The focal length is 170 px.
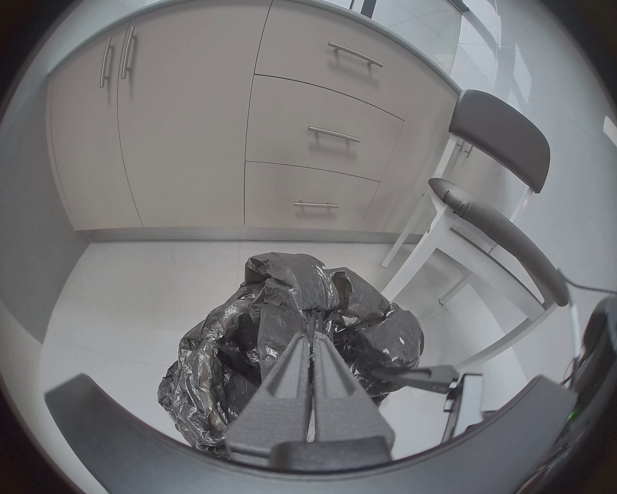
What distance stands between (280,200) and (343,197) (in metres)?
0.22

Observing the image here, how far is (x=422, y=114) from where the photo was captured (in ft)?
1.26

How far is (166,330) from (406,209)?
0.98 m

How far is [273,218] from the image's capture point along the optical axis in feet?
1.83

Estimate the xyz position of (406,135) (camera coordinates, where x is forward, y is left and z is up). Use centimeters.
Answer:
(43.4, -32.7, 37.3)

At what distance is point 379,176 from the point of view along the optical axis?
529 mm

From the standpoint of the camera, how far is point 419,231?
31.36 inches

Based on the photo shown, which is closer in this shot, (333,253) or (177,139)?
(177,139)

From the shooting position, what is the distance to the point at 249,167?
0.42 m

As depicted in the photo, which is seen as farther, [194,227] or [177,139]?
[194,227]

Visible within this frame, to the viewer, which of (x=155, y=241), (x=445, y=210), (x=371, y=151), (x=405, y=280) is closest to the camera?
(x=445, y=210)

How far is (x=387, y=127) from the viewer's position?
1.348 feet

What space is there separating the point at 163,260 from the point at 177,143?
40.8 cm

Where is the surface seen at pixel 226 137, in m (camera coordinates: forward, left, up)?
(0.348, 0.207, 0.280)

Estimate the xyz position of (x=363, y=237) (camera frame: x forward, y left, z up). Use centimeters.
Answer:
(81.1, -27.9, 5.1)

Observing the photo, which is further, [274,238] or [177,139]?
[274,238]

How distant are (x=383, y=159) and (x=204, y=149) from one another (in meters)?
0.54

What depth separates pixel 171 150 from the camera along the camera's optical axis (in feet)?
1.05

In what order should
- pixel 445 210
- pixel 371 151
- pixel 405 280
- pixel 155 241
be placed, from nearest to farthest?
1. pixel 445 210
2. pixel 405 280
3. pixel 371 151
4. pixel 155 241

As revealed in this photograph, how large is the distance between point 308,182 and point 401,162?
1.140ft

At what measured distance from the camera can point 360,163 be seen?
48.5 cm

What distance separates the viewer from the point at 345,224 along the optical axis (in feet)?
2.13

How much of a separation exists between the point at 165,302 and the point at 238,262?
274 mm
